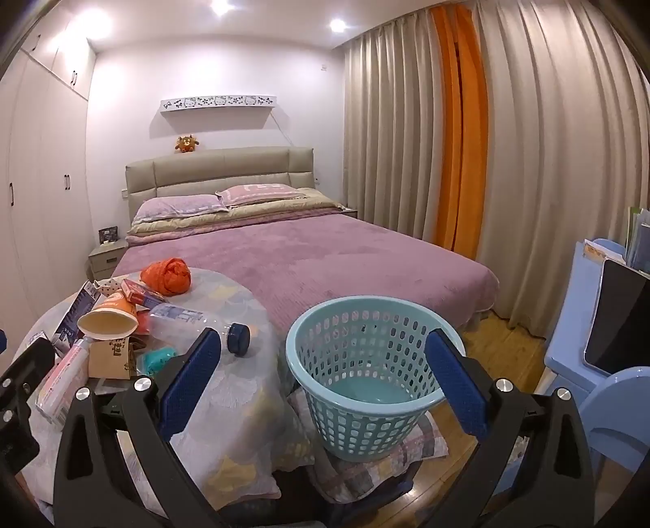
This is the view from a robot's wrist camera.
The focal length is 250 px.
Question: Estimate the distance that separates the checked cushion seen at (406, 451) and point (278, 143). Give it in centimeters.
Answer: 268 centimeters

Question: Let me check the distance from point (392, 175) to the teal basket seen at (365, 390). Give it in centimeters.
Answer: 205 centimeters

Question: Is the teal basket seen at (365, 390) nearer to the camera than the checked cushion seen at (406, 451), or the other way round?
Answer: The checked cushion

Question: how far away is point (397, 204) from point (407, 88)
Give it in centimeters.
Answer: 109 centimeters

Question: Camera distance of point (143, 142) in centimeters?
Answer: 166 centimeters

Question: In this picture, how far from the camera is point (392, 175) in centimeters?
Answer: 214 centimeters

